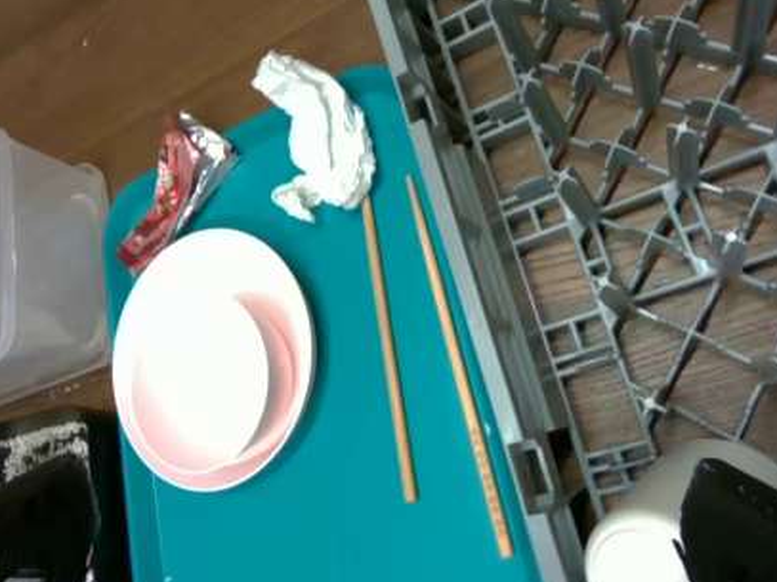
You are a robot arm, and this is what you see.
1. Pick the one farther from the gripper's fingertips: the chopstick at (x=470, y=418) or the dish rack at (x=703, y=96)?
dish rack
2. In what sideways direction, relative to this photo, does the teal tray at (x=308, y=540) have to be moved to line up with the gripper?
right
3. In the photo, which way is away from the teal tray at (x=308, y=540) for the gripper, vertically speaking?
up
